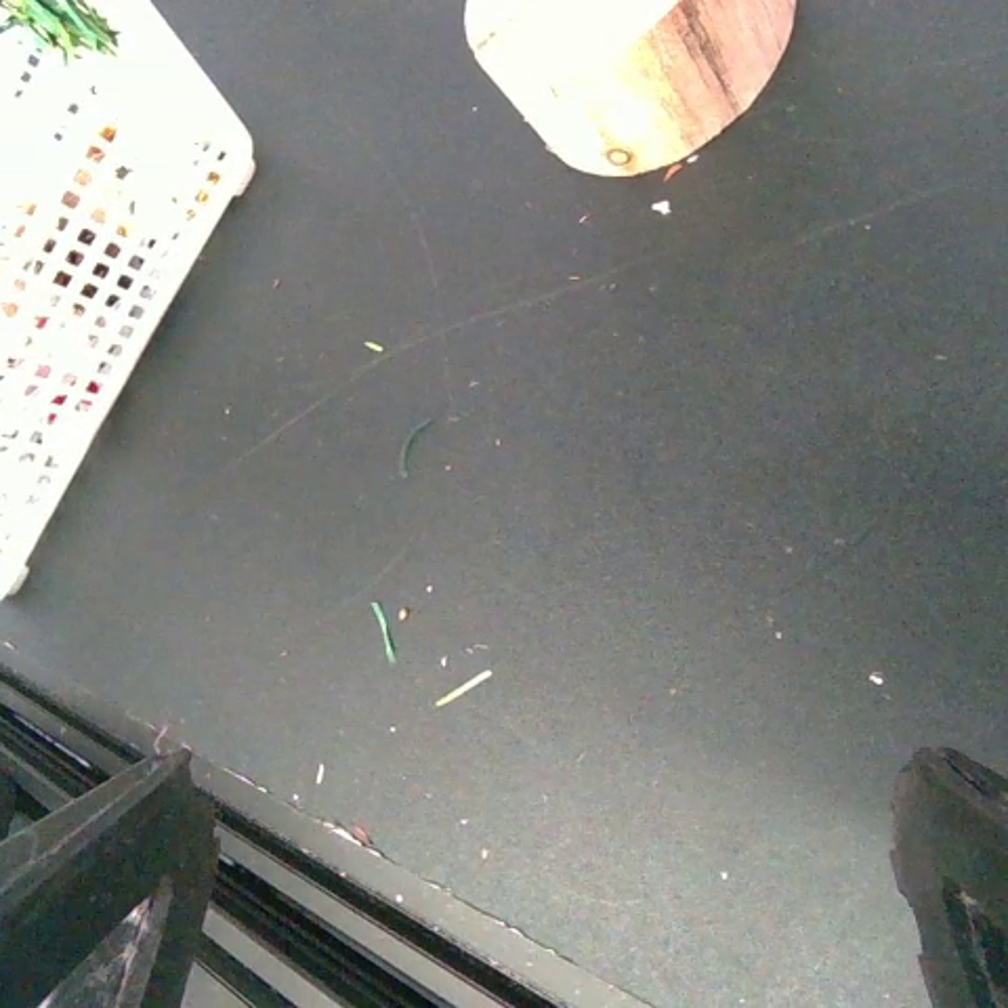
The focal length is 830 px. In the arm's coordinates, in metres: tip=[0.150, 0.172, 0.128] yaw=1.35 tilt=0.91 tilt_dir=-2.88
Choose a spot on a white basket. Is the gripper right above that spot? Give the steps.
White basket: pixel (72, 183)
Going straight down, the gripper lands at: (816, 787)
Gap right in the picture ≈ -0.258 m
Gap up in the picture ≈ 0.235 m
Picture right, in the arm's axes = (cos(yaw), sin(yaw)) = (cos(1.35), sin(1.35)) = (0.219, 0.976)
Picture up, in the arm's axes = (-sin(yaw), cos(yaw)) = (-0.976, 0.219)
Move = gap right · picture right + gap up · picture up = -0.258 · (0.219, 0.976) + 0.235 · (-0.976, 0.219) = (-0.286, -0.200) m
New position = tip + move = (0.150, 0.172) + (-0.286, -0.200) = (-0.136, -0.028) m
Distance to move = √((-0.286)² + (-0.200)²) = 0.349 m
Lined up (within 0.02 m)? 0.349 ≥ 0.02, so no
